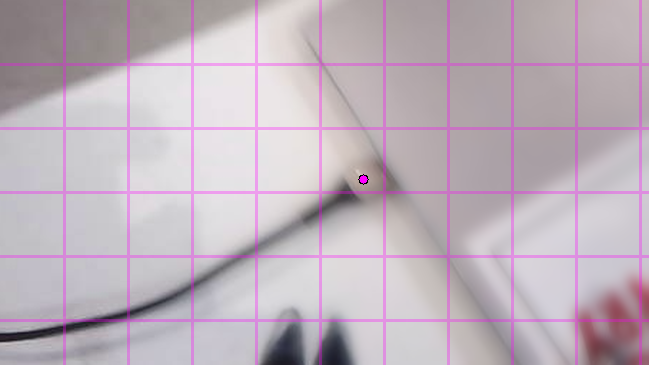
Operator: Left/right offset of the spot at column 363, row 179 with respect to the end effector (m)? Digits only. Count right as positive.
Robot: 0.004
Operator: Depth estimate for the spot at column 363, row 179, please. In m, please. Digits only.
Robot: 0.273
